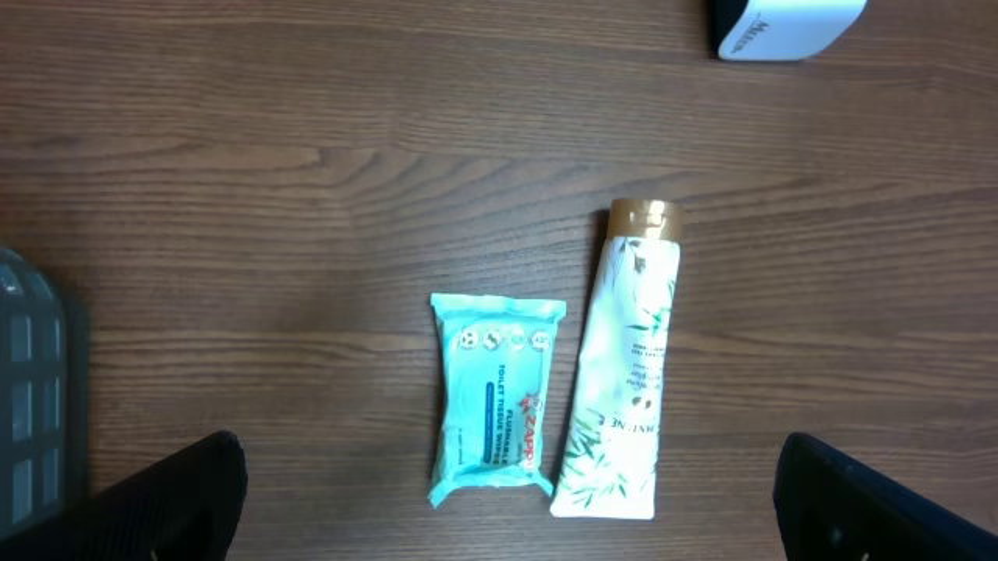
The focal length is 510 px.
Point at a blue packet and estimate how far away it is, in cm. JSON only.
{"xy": [496, 329], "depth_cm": 32.0}
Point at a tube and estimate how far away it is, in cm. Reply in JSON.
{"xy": [612, 446], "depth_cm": 31.6}
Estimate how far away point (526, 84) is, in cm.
36.3
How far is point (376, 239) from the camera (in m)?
0.34
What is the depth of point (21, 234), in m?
0.31
